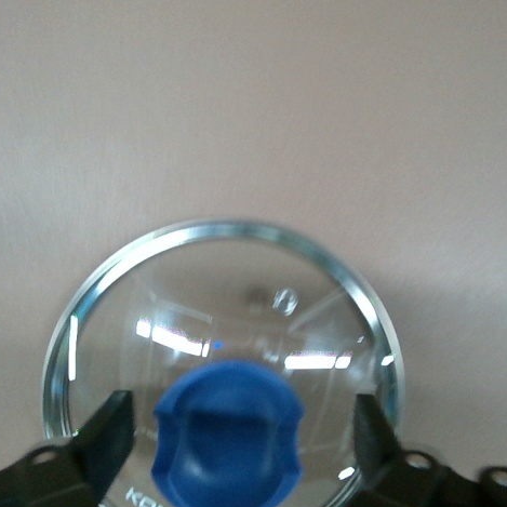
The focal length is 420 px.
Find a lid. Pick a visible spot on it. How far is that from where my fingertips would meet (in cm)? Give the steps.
Where the fingertips would meet: at (244, 422), depth: about 16.4 cm
Lid: at (243, 339), depth: about 21.0 cm
Ahead = object depth - fingertip depth = 21.0 - 16.4 = 4.6 cm
Right of the fingertips: about -0.3 cm
Down from the fingertips: about -2.4 cm
Total distance = sqrt(ahead^2 + right^2 + down^2) = sqrt(4.6^2 + (-0.3)^2 + (-2.4)^2) = 5.2 cm
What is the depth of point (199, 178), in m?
0.207
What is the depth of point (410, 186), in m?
0.220
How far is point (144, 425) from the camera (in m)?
0.204
